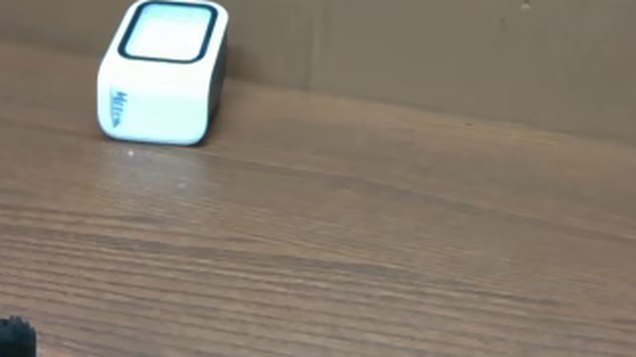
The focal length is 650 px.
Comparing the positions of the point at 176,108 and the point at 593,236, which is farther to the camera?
the point at 176,108

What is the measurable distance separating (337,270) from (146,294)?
11.3cm

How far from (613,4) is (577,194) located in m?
0.170

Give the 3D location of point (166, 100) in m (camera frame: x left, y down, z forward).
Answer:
(0.118, -0.061, 0.507)

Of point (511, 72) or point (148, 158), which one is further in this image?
point (511, 72)

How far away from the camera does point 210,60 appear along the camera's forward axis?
51.8 centimetres

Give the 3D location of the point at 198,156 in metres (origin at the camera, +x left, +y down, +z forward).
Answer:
(0.093, -0.018, 0.515)

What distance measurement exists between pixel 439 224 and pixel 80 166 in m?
0.268

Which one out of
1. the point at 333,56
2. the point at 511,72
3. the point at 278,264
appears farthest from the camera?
the point at 333,56

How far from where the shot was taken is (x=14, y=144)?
1.685ft

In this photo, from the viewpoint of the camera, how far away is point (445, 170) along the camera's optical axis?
0.518 m

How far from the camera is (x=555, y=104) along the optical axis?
58.4cm

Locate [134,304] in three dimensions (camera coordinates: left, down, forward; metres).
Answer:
(0.101, 0.068, 0.369)

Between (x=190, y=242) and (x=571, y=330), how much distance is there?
0.769 feet

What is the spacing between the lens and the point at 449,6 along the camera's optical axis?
0.569 m

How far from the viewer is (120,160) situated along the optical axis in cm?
50.2

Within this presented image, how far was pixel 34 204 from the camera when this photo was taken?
445mm

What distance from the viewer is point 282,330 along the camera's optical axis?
14.09 inches

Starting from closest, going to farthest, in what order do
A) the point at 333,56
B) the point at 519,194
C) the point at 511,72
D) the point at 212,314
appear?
the point at 212,314 → the point at 519,194 → the point at 511,72 → the point at 333,56

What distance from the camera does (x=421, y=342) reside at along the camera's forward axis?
0.356m

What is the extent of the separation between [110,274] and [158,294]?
0.034 m

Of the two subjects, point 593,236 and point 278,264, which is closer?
point 278,264

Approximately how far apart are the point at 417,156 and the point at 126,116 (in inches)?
9.32
